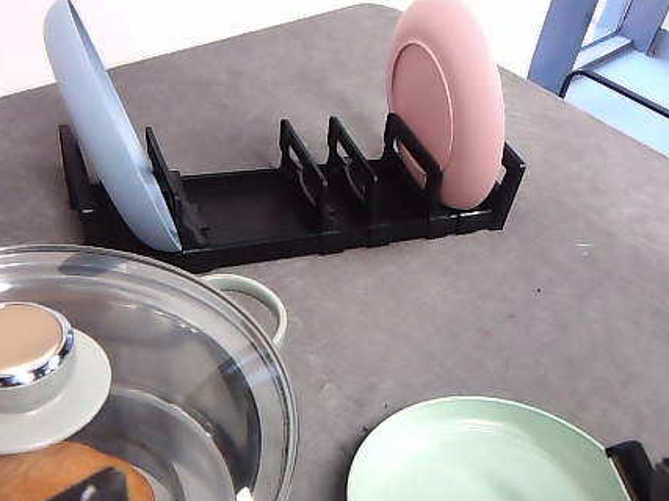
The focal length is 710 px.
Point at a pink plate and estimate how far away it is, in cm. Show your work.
Position in the image: (445, 88)
Opposite edges: (406, 11), (493, 184)
Size in the image = √((493 - 406)² + (184 - 11)²) = 194 px
Actual size ≈ 17.6 cm
Distance = focal length · actual size / size in the image = 710 · 17.6 / 194 = 64.4 cm
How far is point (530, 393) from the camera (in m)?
0.590
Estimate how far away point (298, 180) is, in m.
0.702
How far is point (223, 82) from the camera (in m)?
0.853
